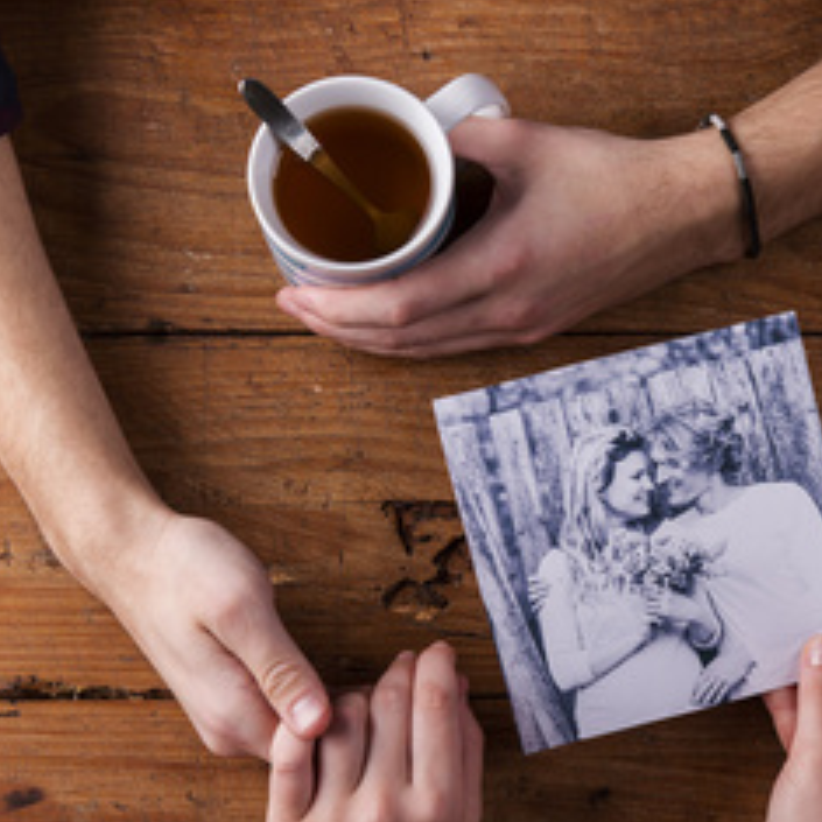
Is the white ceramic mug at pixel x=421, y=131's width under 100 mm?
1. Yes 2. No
1
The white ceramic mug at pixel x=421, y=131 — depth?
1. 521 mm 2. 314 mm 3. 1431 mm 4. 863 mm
1
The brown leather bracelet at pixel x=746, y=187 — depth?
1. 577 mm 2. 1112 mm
1
